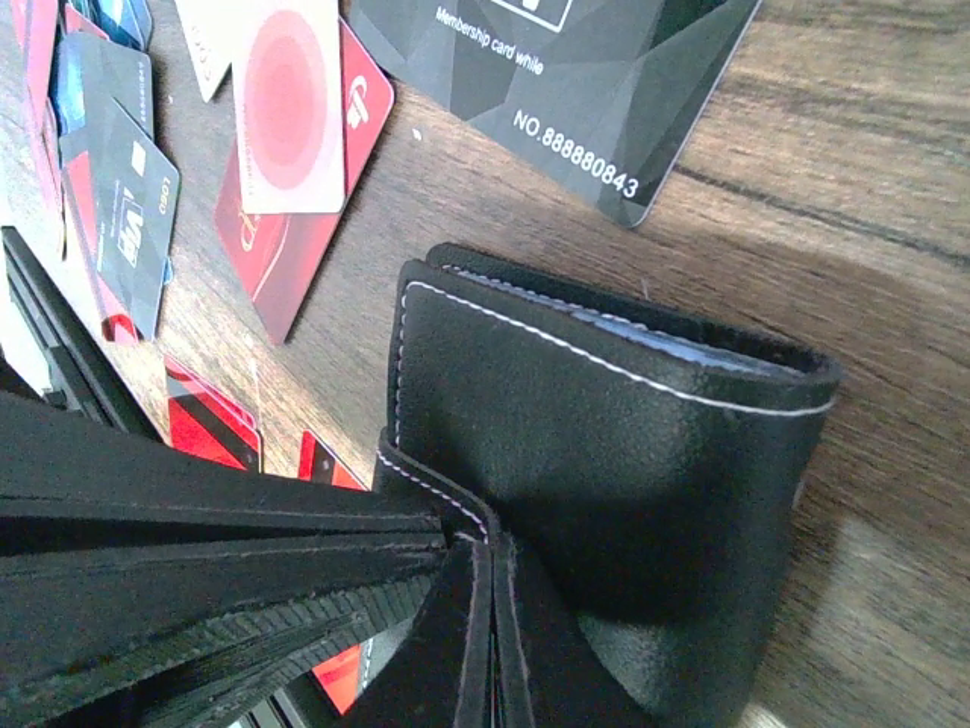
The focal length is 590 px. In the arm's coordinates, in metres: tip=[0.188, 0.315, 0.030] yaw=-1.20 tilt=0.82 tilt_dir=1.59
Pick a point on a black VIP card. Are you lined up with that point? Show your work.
Black VIP card: pixel (594, 90)
Going straight down, the gripper lands at: (567, 537)
Error right in the image ≈ 0.005 m
Error up in the image ≈ 0.076 m
Image right, in the arm's axes = (cos(yaw), sin(yaw)) = (cos(-1.20), sin(-1.20)) = (0.362, -0.932)
Image up, in the arm's axes = (-sin(yaw), cos(yaw)) = (0.932, 0.362)
Move = error right · image right + error up · image up = 0.005 · (0.362, -0.932) + 0.076 · (0.932, 0.362) = (0.073, 0.023) m
Target = tip + move = (0.188, 0.315) + (0.073, 0.023) = (0.261, 0.338) m
Distance to move = √(0.073² + 0.023²) = 0.077 m
Lined up (within 0.02 m)? 0.077 ≥ 0.02, so no
